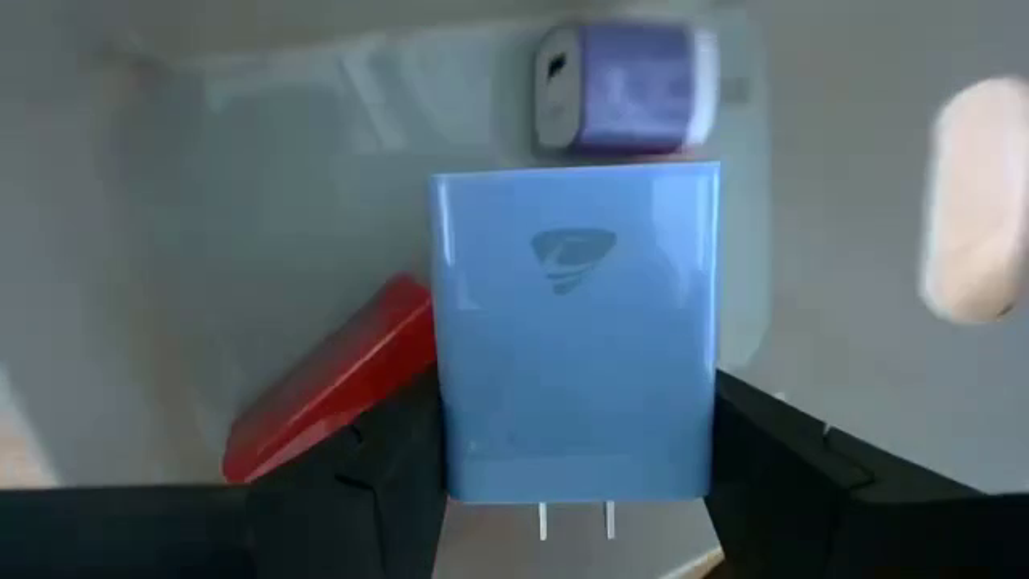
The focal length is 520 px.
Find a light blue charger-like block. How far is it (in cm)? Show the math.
Location: (574, 328)
Opposite edges: (575, 168), (581, 501)
Span in pixels = √((581 - 575)² + (501 - 168)²) = 333 px
True span ≈ 5.3 cm
Depth = focal length · true span / span in pixels = 520 · 5.3 / 333 = 8.3 cm
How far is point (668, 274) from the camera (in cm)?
8.1
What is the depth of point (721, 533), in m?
0.087
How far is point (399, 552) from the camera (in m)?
0.069
